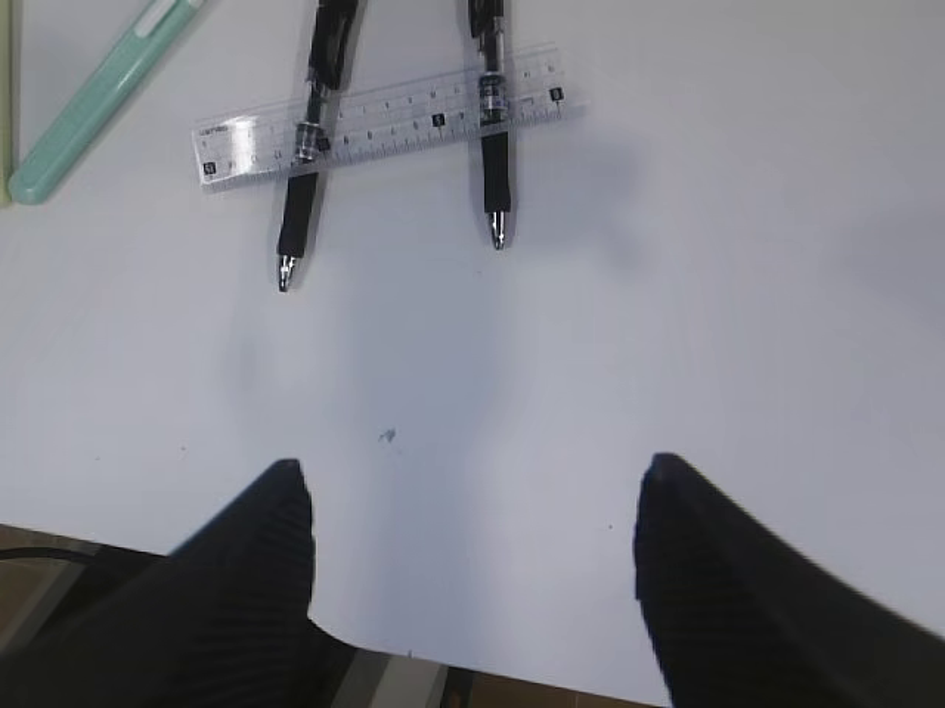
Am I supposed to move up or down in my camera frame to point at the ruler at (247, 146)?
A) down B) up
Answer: B)
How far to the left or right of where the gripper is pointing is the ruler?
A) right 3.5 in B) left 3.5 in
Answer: B)
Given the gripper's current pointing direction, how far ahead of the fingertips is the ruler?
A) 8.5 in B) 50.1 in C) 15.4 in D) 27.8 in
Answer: A)
